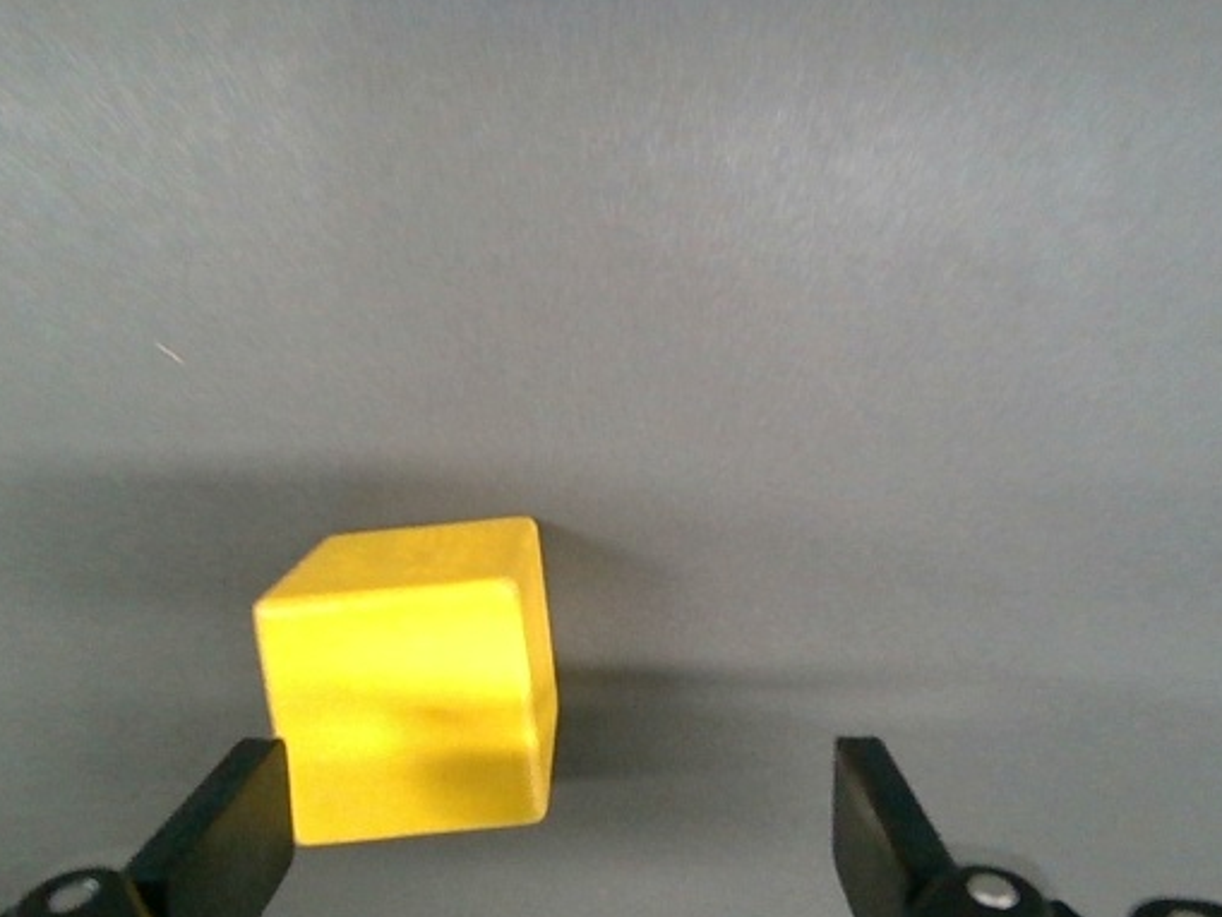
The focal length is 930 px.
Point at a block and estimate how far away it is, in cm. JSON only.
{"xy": [414, 682], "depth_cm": 16.9}
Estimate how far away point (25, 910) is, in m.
0.103
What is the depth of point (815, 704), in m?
0.229
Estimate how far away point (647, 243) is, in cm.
21.3
